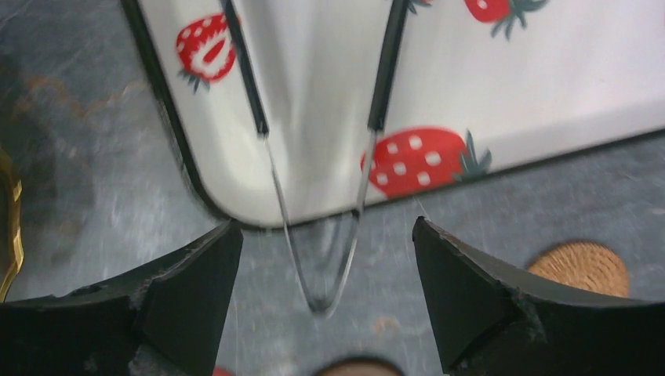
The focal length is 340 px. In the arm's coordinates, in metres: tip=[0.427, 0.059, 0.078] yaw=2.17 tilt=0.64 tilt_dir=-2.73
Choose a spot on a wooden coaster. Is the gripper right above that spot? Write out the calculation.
Wooden coaster: at (580, 264)
Where the gripper would land: (314, 192)
Offset right in the picture ≈ 0.195 m
Offset up in the picture ≈ -0.063 m
Picture right, in the arm's axes = (cos(yaw), sin(yaw)) = (cos(2.17), sin(2.17)) = (-0.564, 0.826)
Picture up, in the arm's axes = (-sin(yaw), cos(yaw)) = (-0.826, -0.564)
Move = offset right · picture right + offset up · picture up = 0.195 · (-0.564, 0.826) + (-0.063) · (-0.826, -0.564) = (-0.058, 0.197) m
Goal = tip + move = (0.427, 0.059) + (-0.058, 0.197) = (0.369, 0.256) m
Length of the move = √((-0.058)² + 0.197²) = 0.205 m
Lined up (within 0.02 m)? 0.205 ≥ 0.02, so no
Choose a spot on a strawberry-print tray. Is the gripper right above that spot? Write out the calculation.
Strawberry-print tray: at (529, 78)
Where the gripper would land: (314, 192)
Offset right in the picture ≈ 0.132 m
Offset up in the picture ≈ 0.067 m
Picture right, in the arm's axes = (cos(yaw), sin(yaw)) = (cos(2.17), sin(2.17)) = (-0.564, 0.826)
Picture up, in the arm's axes = (-sin(yaw), cos(yaw)) = (-0.826, -0.564)
Move = offset right · picture right + offset up · picture up = 0.132 · (-0.564, 0.826) + 0.067 · (-0.826, -0.564) = (-0.130, 0.071) m
Goal = tip + move = (0.427, 0.059) + (-0.130, 0.071) = (0.297, 0.130) m
Length of the move = √((-0.130)² + 0.071²) = 0.148 m
Lined up (within 0.02 m)? 0.148 ≥ 0.02, so no
